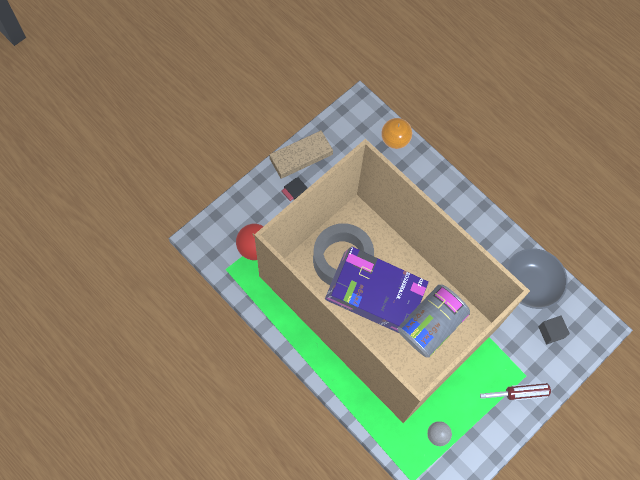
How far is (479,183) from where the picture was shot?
95.97 inches

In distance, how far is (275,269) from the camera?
1480 millimetres

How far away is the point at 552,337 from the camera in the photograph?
5.142 feet

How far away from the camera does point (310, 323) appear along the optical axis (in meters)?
1.56

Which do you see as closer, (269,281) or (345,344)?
(345,344)

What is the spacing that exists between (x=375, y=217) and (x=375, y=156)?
20.9 cm

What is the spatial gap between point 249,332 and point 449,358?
2.644ft

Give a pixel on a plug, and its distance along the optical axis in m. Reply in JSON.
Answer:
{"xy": [294, 189], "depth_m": 1.685}

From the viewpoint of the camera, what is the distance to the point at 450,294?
1455 millimetres

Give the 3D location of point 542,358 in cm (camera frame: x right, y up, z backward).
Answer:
(41.1, -21.9, -159.1)

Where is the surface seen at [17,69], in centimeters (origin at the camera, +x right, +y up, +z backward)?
(-88.7, 50.0, -252.6)

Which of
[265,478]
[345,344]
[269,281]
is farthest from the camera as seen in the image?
[265,478]

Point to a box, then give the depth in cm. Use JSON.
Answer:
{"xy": [301, 154], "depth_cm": 170.0}

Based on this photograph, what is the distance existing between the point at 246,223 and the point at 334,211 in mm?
172

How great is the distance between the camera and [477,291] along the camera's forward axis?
5.103 ft

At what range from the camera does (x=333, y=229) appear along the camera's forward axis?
1.61 meters

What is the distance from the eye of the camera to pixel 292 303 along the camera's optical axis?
1.56 metres

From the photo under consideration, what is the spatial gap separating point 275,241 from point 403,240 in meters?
0.28

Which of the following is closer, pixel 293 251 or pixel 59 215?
pixel 293 251
